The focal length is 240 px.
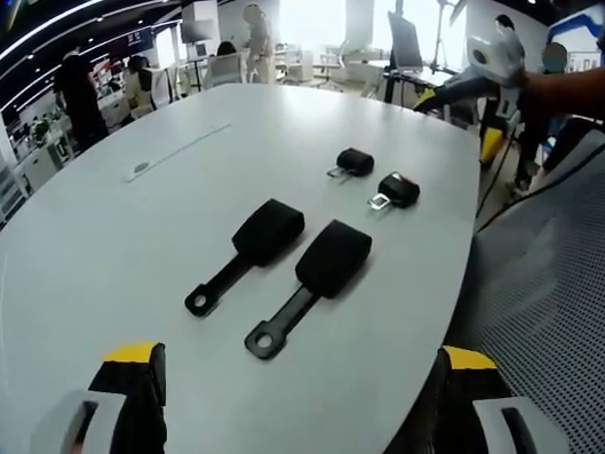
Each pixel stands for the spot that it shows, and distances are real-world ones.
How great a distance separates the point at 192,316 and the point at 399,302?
7.85 inches

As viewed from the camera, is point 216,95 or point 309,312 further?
point 216,95

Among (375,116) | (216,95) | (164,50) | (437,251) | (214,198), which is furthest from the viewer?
(164,50)

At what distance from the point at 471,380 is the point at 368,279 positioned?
6.87 inches

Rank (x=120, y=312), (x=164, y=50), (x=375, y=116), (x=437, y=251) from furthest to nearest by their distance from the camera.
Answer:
(x=164, y=50)
(x=375, y=116)
(x=437, y=251)
(x=120, y=312)

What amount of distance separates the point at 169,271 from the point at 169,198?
0.14 m

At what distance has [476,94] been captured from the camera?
25.1 centimetres

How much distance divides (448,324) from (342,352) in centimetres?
11.1

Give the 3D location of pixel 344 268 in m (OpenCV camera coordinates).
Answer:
(0.038, 0.037, 0.215)

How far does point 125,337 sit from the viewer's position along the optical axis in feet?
0.57

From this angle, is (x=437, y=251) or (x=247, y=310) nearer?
(x=247, y=310)

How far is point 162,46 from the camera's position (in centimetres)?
252.9

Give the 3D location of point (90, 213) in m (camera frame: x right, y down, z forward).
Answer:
(-0.367, -0.027, 0.304)

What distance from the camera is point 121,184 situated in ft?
1.20

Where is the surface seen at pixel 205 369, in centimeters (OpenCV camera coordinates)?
(-8.2, 12.0, 16.8)

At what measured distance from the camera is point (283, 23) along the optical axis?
112.23 inches

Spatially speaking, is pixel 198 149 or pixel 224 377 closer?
pixel 224 377

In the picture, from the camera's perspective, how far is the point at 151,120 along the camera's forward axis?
2.117ft

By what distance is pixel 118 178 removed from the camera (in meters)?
0.38

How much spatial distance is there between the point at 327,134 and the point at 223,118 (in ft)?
0.97

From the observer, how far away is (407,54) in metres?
0.77

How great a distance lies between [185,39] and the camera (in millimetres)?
2050

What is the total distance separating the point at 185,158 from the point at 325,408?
45.5cm
